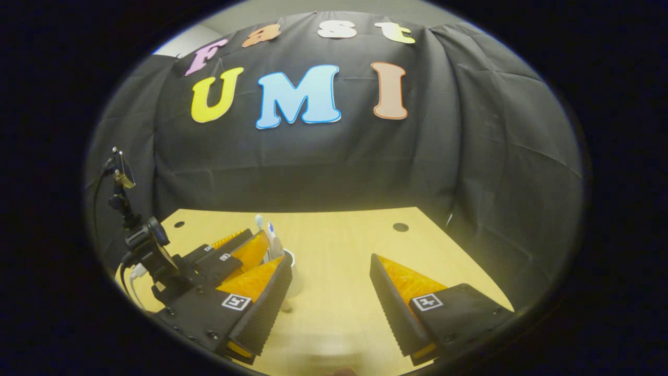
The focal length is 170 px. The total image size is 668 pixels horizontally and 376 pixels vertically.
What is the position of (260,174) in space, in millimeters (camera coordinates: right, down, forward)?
(-313, -89, 656)

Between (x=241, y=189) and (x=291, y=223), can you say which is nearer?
(x=291, y=223)

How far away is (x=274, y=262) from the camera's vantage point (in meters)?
0.126

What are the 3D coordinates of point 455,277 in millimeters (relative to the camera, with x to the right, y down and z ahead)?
(284, 225, 271)

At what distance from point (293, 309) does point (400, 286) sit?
0.255 metres

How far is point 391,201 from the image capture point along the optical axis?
2.337ft

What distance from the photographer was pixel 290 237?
46.6cm

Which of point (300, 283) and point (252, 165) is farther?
point (252, 165)

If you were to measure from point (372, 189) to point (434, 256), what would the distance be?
40.6cm

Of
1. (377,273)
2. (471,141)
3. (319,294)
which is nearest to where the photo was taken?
(377,273)

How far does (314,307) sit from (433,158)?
725 mm

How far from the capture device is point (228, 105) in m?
0.545

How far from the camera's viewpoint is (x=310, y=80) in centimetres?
53.1

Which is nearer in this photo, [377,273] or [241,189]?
[377,273]

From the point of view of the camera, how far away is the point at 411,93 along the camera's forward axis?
1.776 feet

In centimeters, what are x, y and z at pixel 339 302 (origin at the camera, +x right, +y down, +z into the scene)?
(0.8, 23.4, 25.6)

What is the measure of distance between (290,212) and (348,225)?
0.979 feet

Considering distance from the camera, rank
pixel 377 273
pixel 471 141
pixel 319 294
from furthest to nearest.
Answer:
pixel 471 141, pixel 319 294, pixel 377 273

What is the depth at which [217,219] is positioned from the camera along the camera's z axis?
534 mm

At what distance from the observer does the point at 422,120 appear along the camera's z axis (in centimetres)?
57.8

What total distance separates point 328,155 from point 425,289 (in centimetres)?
61.4

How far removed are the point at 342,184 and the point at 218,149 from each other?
0.592 m

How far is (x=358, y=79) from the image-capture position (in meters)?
0.527
